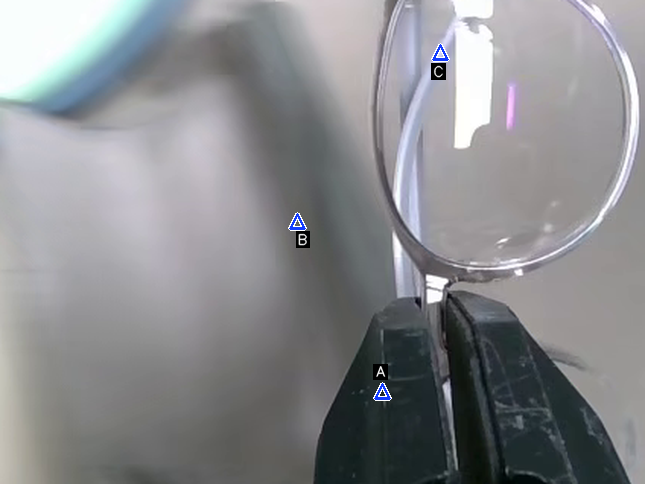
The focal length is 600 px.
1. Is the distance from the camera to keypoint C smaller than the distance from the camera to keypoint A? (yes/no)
No.
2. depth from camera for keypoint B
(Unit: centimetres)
19.1 cm.
